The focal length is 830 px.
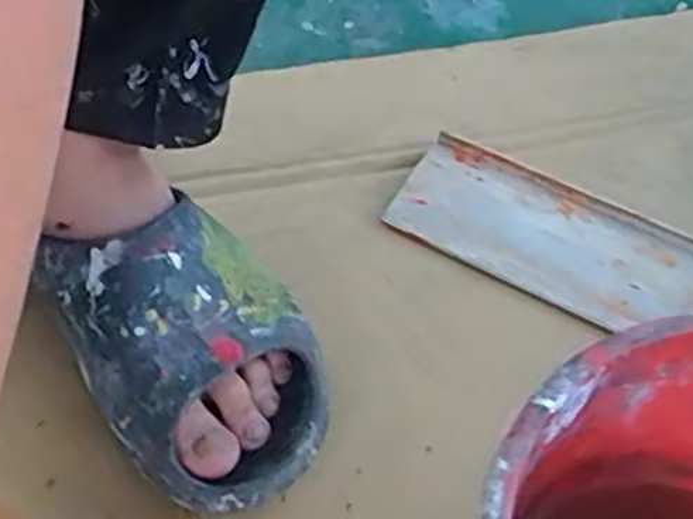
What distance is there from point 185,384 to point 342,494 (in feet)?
0.335

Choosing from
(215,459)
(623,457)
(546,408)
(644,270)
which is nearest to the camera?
(546,408)

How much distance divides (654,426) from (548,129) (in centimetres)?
37.9

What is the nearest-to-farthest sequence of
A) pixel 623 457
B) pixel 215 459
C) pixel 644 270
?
1. pixel 623 457
2. pixel 215 459
3. pixel 644 270

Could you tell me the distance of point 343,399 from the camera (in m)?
0.462

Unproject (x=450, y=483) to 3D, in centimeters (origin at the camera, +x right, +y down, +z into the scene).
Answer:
(5.5, 11.7, 43.4)

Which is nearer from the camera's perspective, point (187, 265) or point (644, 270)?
point (187, 265)

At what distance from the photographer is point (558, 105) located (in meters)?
0.668

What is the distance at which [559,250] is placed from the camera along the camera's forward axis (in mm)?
542

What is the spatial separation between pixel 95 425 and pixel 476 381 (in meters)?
0.212

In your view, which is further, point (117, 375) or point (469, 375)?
point (469, 375)

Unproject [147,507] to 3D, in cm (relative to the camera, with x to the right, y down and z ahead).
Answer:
(-9.9, 12.3, 40.9)

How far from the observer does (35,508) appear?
40.3cm

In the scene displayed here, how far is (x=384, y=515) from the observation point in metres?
0.421

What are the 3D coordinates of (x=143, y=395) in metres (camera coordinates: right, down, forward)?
(-0.096, 0.064, 0.390)

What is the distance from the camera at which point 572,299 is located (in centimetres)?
52.7

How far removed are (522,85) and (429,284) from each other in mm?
237

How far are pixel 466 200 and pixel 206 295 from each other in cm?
21.4

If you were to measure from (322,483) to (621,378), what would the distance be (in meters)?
0.196

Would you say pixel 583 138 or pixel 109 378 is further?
pixel 583 138

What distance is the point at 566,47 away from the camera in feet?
2.350

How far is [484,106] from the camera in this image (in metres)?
0.661

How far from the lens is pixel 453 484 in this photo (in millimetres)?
434
